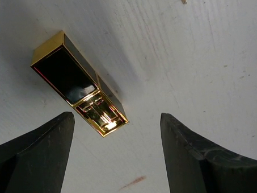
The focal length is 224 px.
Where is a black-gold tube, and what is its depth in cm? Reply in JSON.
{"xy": [78, 83], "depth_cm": 13.5}
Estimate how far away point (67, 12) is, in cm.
13.2
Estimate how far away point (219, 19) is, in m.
0.159
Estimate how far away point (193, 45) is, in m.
0.166
